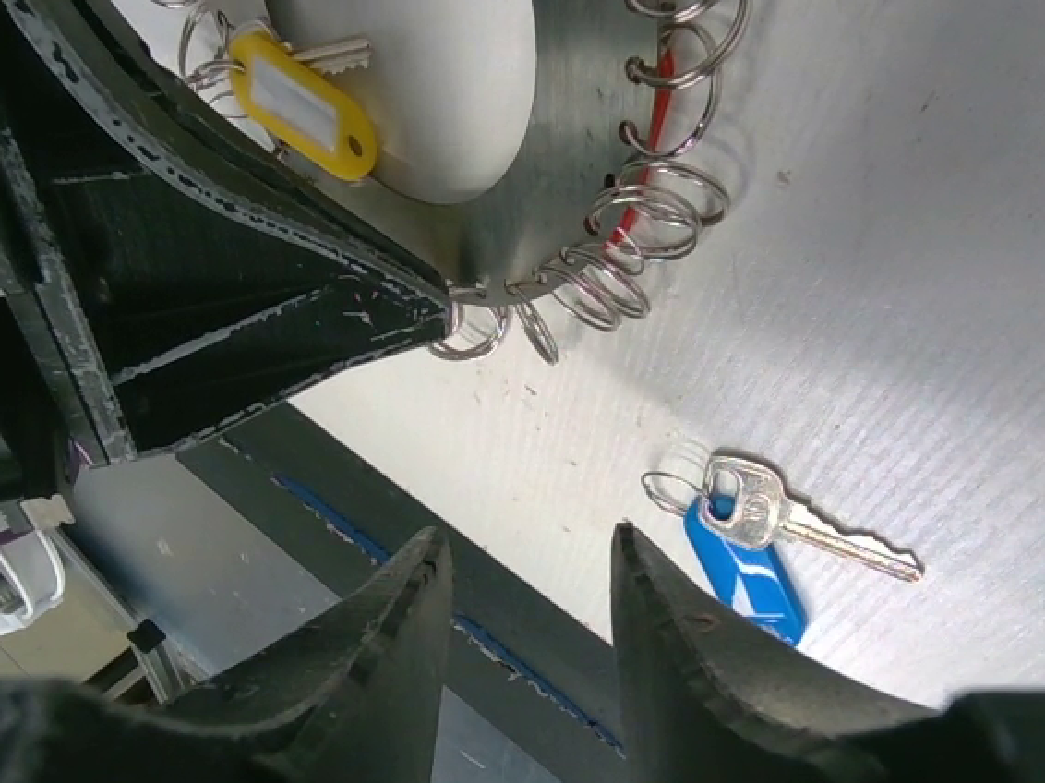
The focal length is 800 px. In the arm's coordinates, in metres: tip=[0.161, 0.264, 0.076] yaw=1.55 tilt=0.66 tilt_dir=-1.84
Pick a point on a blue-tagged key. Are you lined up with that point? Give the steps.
Blue-tagged key: at (756, 590)
Where the gripper would land if lowered straight down: (692, 381)
Gap right in the picture ≈ 0.028 m
Gap up in the picture ≈ -0.053 m
Picture right, in the arm's axes = (cos(yaw), sin(yaw)) = (cos(1.55), sin(1.55)) = (0.021, 1.000)
Picture up, in the arm's axes = (-sin(yaw), cos(yaw)) = (-1.000, 0.021)
Move = gap right × picture right + gap up × picture up = 0.028 × (0.021, 1.000) + (-0.053) × (-1.000, 0.021) = (0.054, 0.027) m
New position = tip + move = (0.161, 0.264) + (0.054, 0.027) = (0.215, 0.291) m
Distance to move = √(0.054² + 0.027²) = 0.060 m
Lined up (within 0.02 m)? 0.060 ≥ 0.02, so no
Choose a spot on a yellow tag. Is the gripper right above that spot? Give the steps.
Yellow tag: at (288, 98)
Where the gripper would land if lowered straight down: (692, 381)
Gap right in the picture ≈ -0.118 m
Gap up in the picture ≈ 0.045 m
Picture right, in the arm's axes = (cos(yaw), sin(yaw)) = (cos(1.55), sin(1.55)) = (0.021, 1.000)
Picture up, in the arm's axes = (-sin(yaw), cos(yaw)) = (-1.000, 0.021)
Move = gap right × picture right + gap up × picture up = -0.118 × (0.021, 1.000) + 0.045 × (-1.000, 0.021) = (-0.047, -0.117) m
New position = tip + move = (0.161, 0.264) + (-0.047, -0.117) = (0.114, 0.147) m
Distance to move = √((-0.047)² + (-0.117)²) = 0.126 m
Lined up (within 0.02 m)? 0.126 ≥ 0.02, so no
